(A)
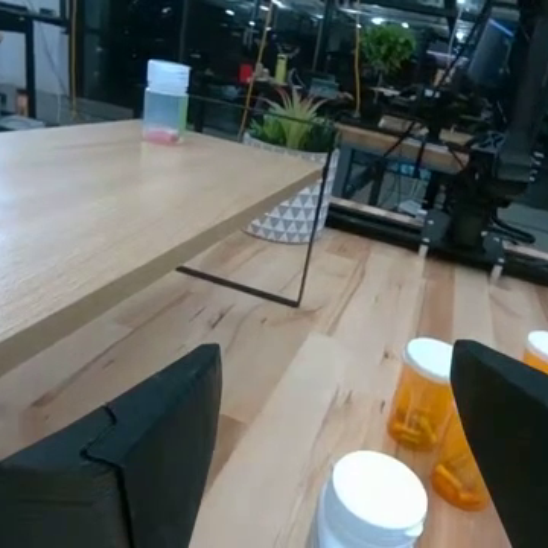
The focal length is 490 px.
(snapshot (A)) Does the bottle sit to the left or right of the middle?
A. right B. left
B. left
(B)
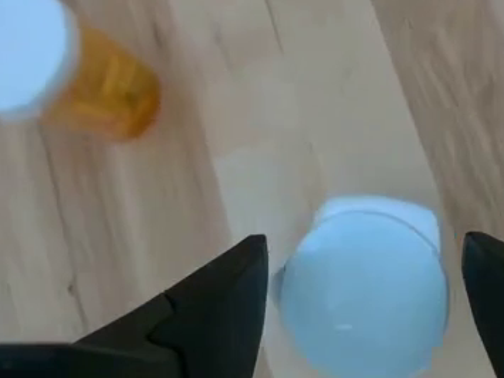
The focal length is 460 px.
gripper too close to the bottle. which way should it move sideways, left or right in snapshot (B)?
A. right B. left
A. right
